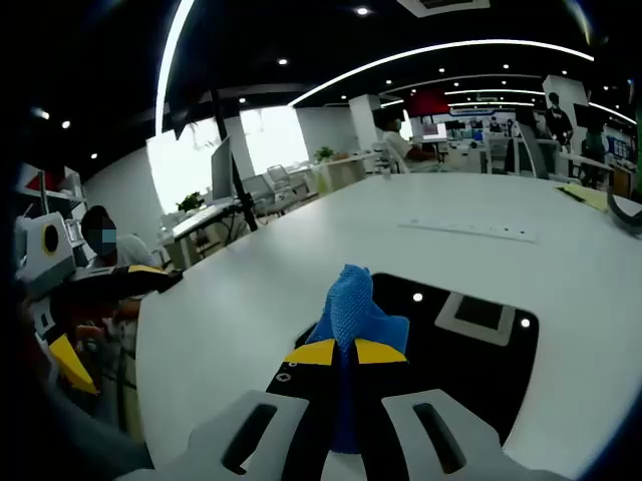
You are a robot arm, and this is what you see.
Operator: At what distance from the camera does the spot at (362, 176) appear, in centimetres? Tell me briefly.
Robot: The spot at (362, 176) lies at roughly 418.1 cm from the camera.
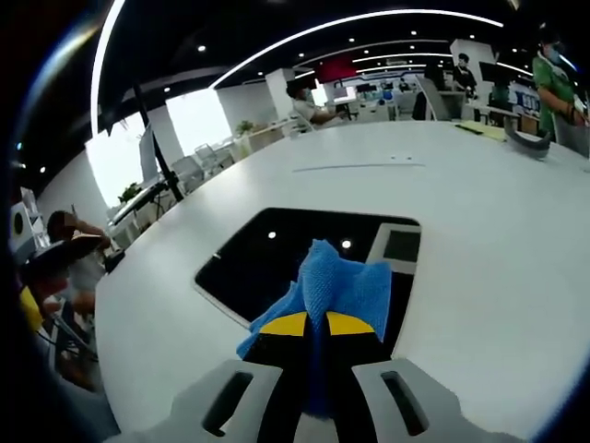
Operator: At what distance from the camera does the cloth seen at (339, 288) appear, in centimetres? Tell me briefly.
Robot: The cloth seen at (339, 288) lies at roughly 12.1 cm from the camera.
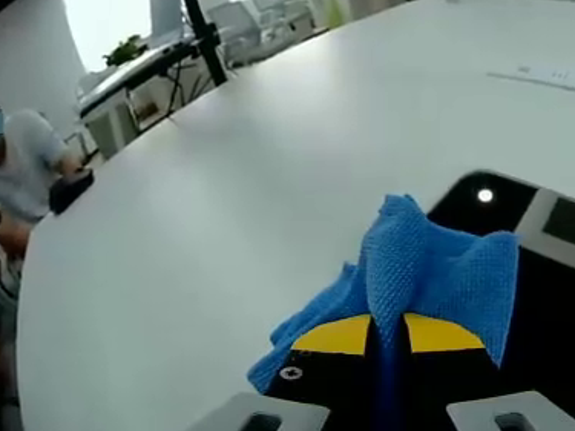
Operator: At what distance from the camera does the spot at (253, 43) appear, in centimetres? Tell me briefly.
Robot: The spot at (253, 43) lies at roughly 268.1 cm from the camera.
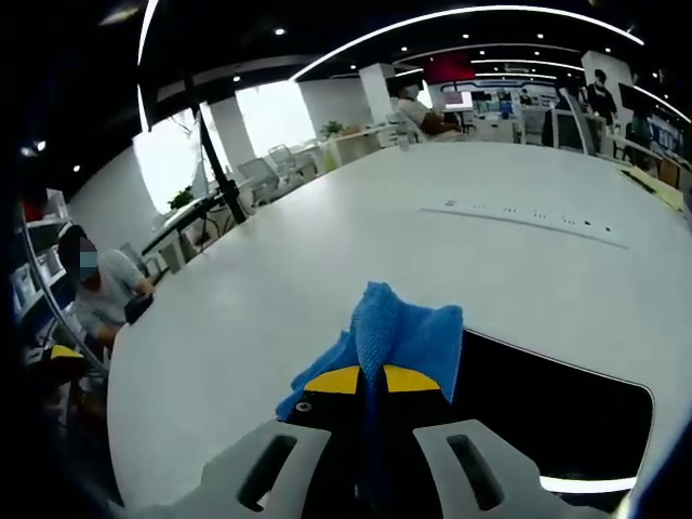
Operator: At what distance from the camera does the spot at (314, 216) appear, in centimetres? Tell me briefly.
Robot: The spot at (314, 216) lies at roughly 40.3 cm from the camera.
